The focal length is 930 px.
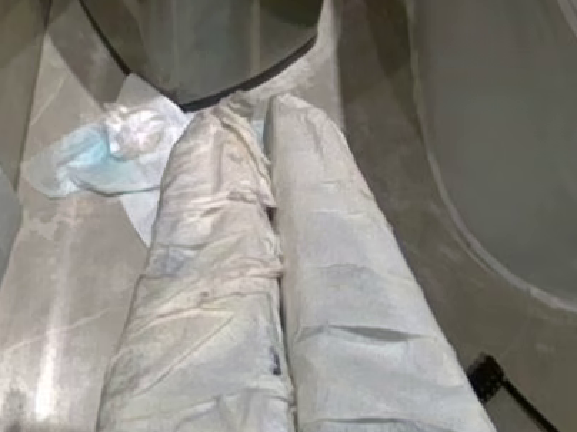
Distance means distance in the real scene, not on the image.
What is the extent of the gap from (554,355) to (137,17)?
0.42m

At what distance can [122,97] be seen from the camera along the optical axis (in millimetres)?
833

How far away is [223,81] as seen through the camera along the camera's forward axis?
0.81m

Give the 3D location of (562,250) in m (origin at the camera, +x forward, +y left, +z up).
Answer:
(0.644, -0.179, -0.022)

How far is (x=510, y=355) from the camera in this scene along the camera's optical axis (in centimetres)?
75.7

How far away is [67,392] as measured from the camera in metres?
0.74

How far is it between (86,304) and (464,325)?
30.9 centimetres

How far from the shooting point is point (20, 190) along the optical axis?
0.81 meters

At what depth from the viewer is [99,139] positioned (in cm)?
82.6

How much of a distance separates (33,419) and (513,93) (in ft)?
1.45

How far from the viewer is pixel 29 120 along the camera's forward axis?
831 millimetres

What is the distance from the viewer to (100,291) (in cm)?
77.6

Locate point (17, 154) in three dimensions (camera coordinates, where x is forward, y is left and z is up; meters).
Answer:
(0.809, 0.244, 0.055)

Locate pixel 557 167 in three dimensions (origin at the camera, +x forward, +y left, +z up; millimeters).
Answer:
(546, -150, 28)

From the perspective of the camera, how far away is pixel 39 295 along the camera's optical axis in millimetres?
770
